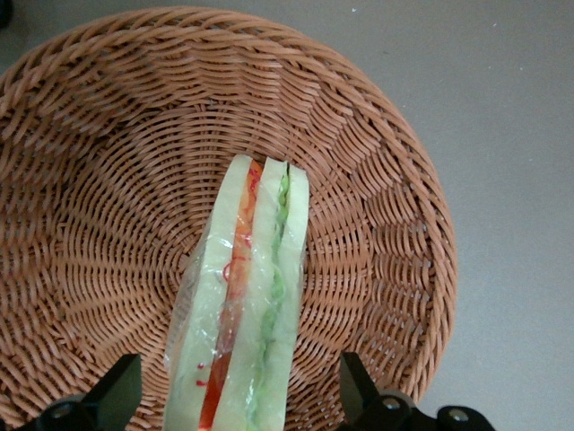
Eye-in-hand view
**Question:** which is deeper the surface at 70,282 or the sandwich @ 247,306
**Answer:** The farther one is the surface at 70,282.

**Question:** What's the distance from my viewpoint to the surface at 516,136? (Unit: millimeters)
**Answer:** 233 mm or so.

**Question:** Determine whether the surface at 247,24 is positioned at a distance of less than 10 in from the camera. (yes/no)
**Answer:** yes

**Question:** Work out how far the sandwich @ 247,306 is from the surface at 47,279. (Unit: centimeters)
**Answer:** It comes to 16.3 cm.

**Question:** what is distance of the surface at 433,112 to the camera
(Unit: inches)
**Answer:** About 9.1 in from the camera.

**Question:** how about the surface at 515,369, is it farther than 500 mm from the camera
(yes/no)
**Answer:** no

